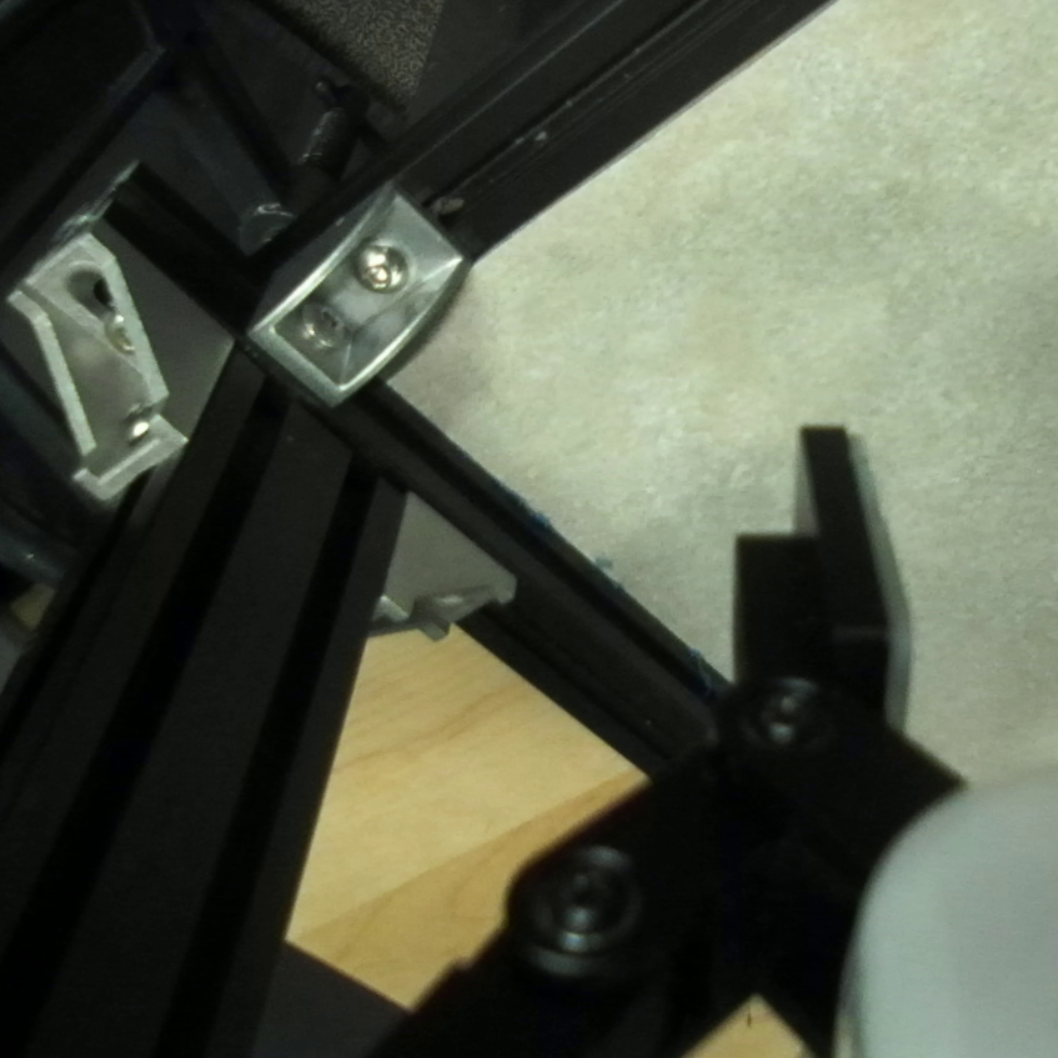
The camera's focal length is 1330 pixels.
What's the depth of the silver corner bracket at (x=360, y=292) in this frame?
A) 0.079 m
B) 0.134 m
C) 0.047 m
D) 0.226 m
D)
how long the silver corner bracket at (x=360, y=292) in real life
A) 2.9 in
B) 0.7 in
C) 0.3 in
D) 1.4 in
D)
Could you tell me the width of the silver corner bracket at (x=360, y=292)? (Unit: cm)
2.3 cm
